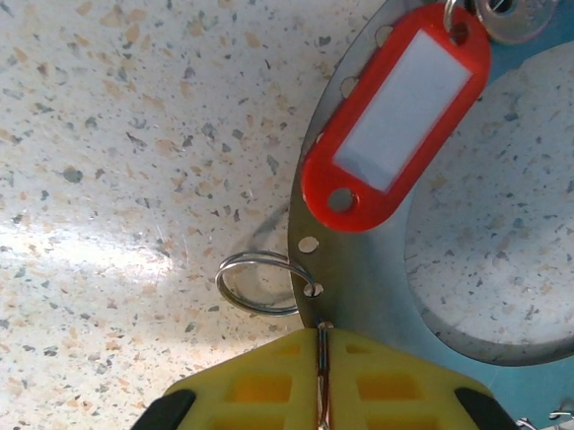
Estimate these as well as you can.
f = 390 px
Which side of the silver key @ x=514, y=12, right or left, should a spoon go if it must sit between the silver key @ x=514, y=12 and the red tag @ x=394, y=122 in the picture?
Options: right | left
=> left
If this image were rotated 180 degrees, on which side of the red tag @ x=394, y=122 would the silver key @ x=514, y=12 be, right or left?
Options: right | left
=> left
Reading the picture as a north-up map, is the silver key @ x=514, y=12 further south than the red tag @ x=394, y=122?
Options: yes | no
=> no
